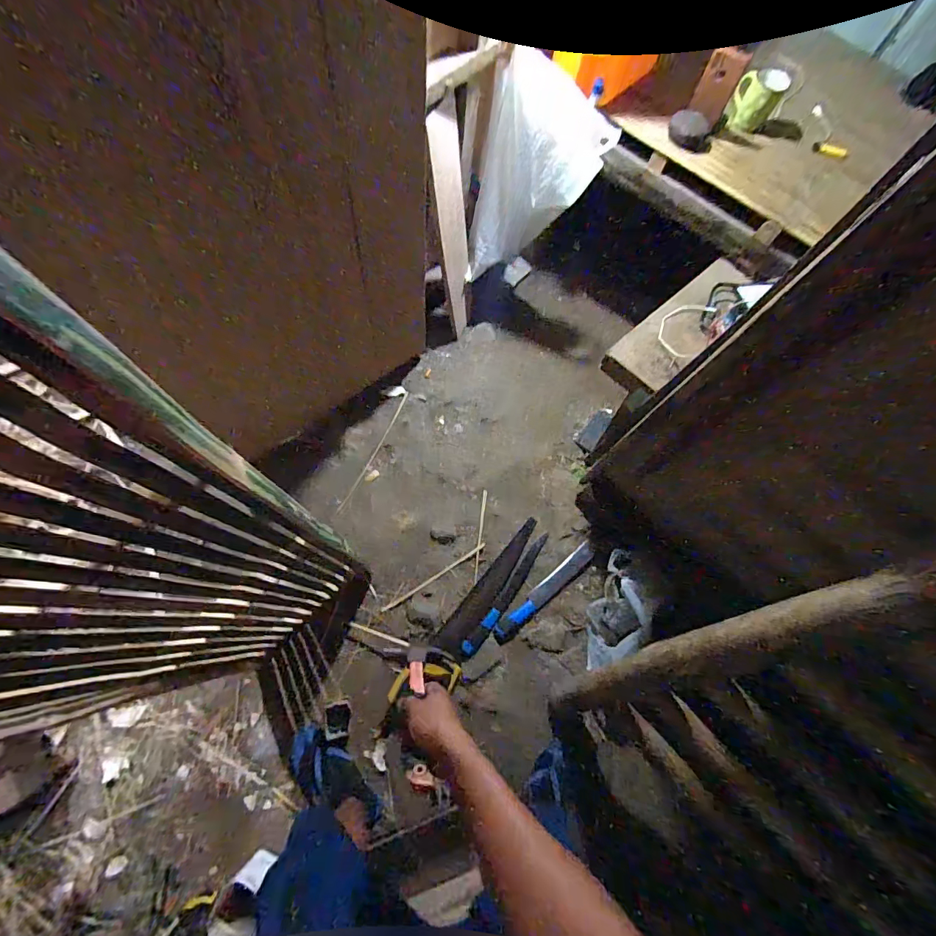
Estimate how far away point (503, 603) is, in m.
1.193
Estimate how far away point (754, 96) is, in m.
1.047
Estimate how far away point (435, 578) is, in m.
1.224
